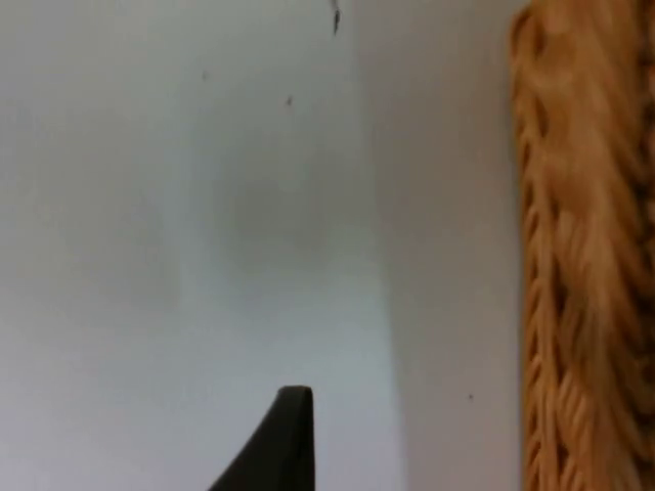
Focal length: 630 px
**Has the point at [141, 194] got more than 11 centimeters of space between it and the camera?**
Yes.

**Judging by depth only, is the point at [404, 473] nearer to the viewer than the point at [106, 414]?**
No.

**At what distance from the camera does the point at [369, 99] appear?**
About 17.6 centimeters.

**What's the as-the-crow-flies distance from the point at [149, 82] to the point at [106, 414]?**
About 8.6 centimeters.

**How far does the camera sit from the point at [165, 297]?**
About 16.6 centimeters.

